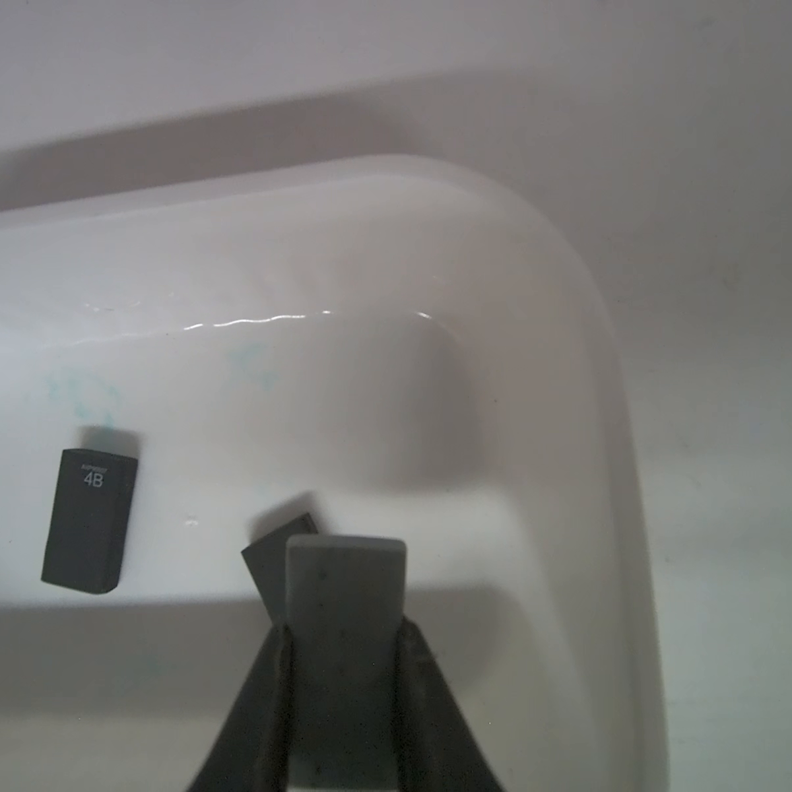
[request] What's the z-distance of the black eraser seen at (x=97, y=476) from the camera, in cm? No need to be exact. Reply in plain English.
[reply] The z-distance from the camera to the black eraser seen at (x=97, y=476) is 16 centimetres.
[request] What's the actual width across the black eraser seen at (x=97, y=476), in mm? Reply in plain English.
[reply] The physical width of the black eraser seen at (x=97, y=476) comes out to 26 millimetres.
